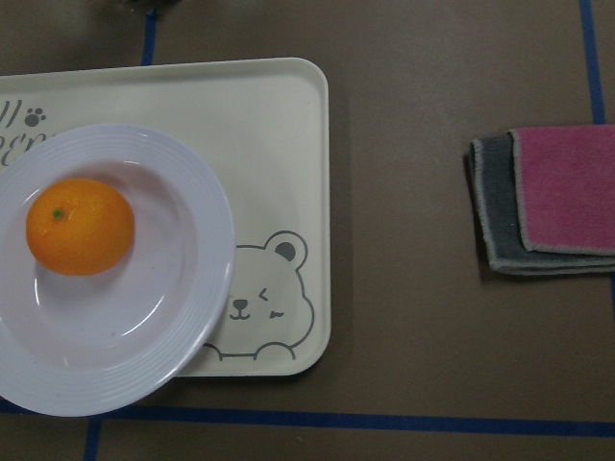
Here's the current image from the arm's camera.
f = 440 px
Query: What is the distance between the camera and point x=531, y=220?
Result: 339 mm.
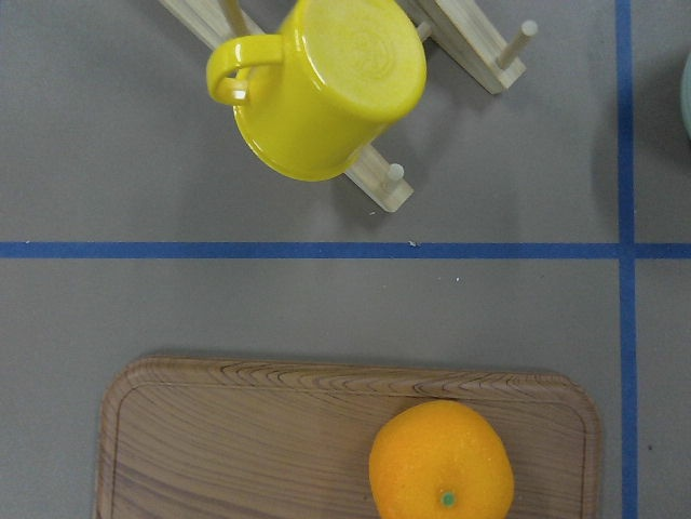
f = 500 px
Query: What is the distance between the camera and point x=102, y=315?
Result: 311 mm.
